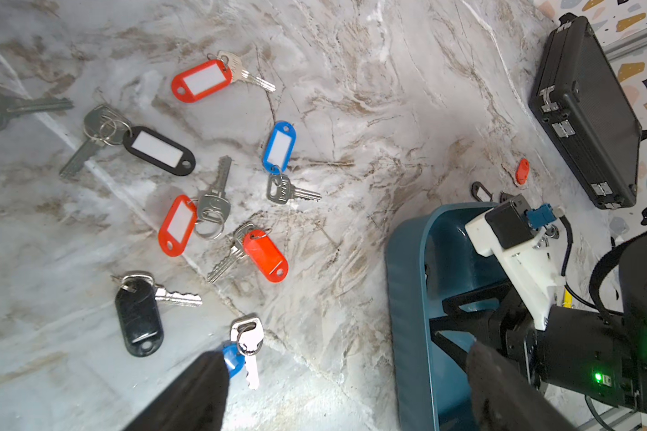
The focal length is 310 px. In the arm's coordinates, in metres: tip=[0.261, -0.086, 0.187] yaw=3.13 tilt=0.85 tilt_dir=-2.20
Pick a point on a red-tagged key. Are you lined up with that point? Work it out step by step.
Red-tagged key: pixel (258, 245)
Spot straight below the gripper: (225, 298)
Error right in the image: about 0.022 m
Error up in the image: about 0.038 m
Image right, in the arm's axes = (cos(yaw), sin(yaw)) = (cos(3.13), sin(3.13)) = (-1.000, 0.012)
Image up, in the arm's axes = (-sin(yaw), cos(yaw)) = (-0.012, -1.000)
Move = error right * image right + error up * image up = 0.022 * (-1.000, 0.012) + 0.038 * (-0.012, -1.000) = (-0.022, -0.038) m
Goal = tip + move = (0.261, -0.086) + (-0.022, -0.038) = (0.239, -0.124) m
Distance to move = sqrt((-0.022)^2 + (-0.038)^2) = 0.044 m
Lined up (within 0.02 m)? 0.044 >= 0.02, so no
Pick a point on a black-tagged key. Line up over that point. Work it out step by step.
Black-tagged key: pixel (136, 296)
Spot straight below the gripper: (225, 298)
Error right in the image: about -0.058 m
Error up in the image: about 0.006 m
Image right, in the arm's axes = (cos(yaw), sin(yaw)) = (cos(3.13), sin(3.13)) = (-1.000, 0.012)
Image up, in the arm's axes = (-sin(yaw), cos(yaw)) = (-0.012, -1.000)
Move = error right * image right + error up * image up = -0.058 * (-1.000, 0.012) + 0.006 * (-0.012, -1.000) = (0.058, -0.007) m
Goal = tip + move = (0.261, -0.086) + (0.058, -0.007) = (0.319, -0.093) m
Distance to move = sqrt(0.058^2 + (-0.007)^2) = 0.058 m
Lined up before the move (within 0.02 m)? 0.058 >= 0.02, so no
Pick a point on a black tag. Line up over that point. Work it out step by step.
Black tag: pixel (145, 142)
Spot straight below the gripper: (225, 298)
Error right in the image: about -0.063 m
Error up in the image: about 0.105 m
Image right, in the arm's axes = (cos(yaw), sin(yaw)) = (cos(3.13), sin(3.13)) = (-1.000, 0.012)
Image up, in the arm's axes = (-sin(yaw), cos(yaw)) = (-0.012, -1.000)
Move = error right * image right + error up * image up = -0.063 * (-1.000, 0.012) + 0.105 * (-0.012, -1.000) = (0.062, -0.106) m
Goal = tip + move = (0.261, -0.086) + (0.062, -0.106) = (0.323, -0.192) m
Distance to move = sqrt(0.062^2 + (-0.106)^2) = 0.123 m
Lined up before the move (within 0.02 m)? 0.123 >= 0.02, so no
